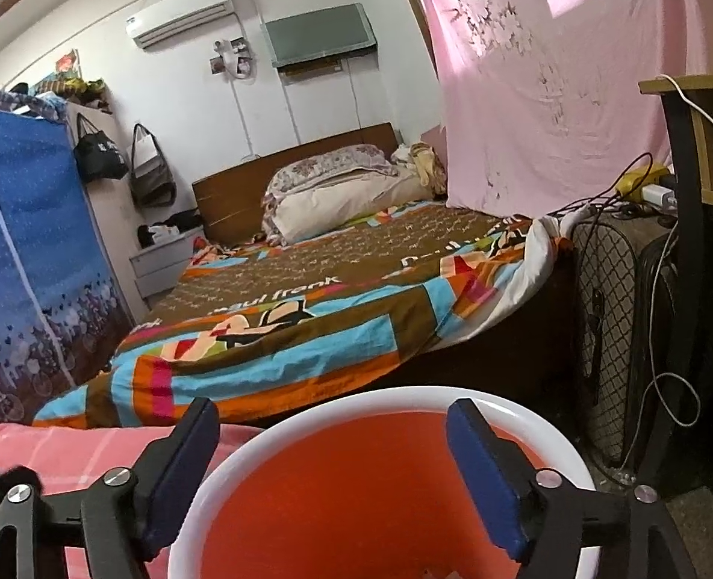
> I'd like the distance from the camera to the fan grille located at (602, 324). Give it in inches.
21.3
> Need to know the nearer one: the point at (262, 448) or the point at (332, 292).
point at (262, 448)
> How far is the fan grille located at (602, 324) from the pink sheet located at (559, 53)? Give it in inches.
30.4
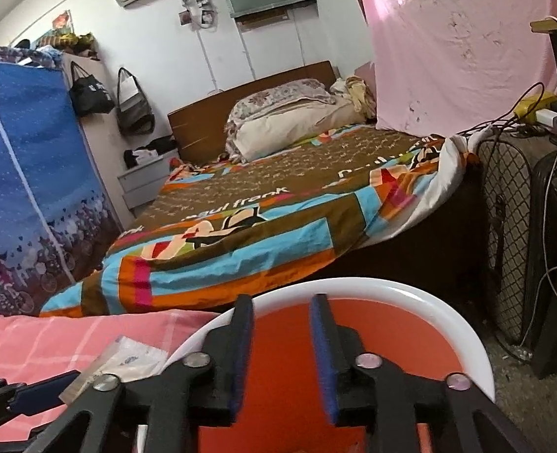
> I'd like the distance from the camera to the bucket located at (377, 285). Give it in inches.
11.0
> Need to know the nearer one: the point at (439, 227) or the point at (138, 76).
point at (439, 227)
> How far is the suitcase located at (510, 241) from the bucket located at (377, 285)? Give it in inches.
16.9
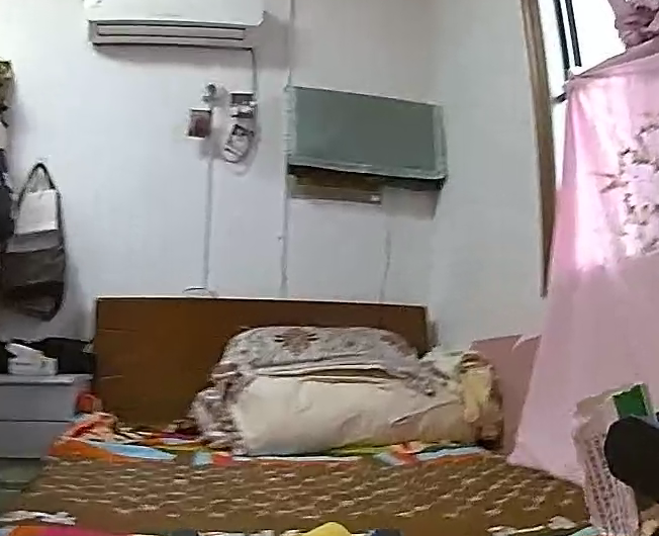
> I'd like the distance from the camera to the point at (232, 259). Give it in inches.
103.7
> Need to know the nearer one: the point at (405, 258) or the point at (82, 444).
point at (82, 444)
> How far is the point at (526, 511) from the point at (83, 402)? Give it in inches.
61.3
